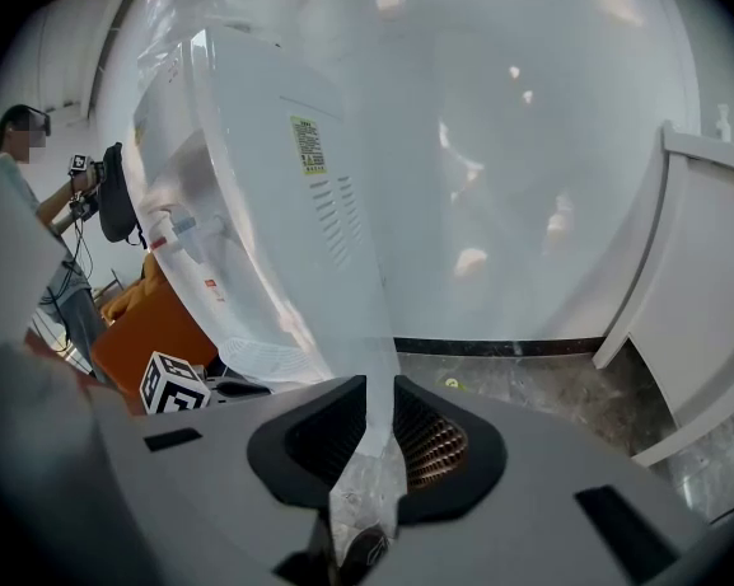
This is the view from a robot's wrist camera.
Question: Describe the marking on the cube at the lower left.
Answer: The cube has blocky black-and-white square patterns, like fiducial markers, on its faces.

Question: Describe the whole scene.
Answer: A gripper with dark, ridged pads holds a clear plastic item in front of a tall white appliance and a glossy white wall. On the left, a person wearing something dark on their head stands holding equipment with cables, near an orange piece of furniture. A white panel or frame stands on the right above a grey, marble-look floor.

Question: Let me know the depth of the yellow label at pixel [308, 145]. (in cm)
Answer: 18.3 centimeters

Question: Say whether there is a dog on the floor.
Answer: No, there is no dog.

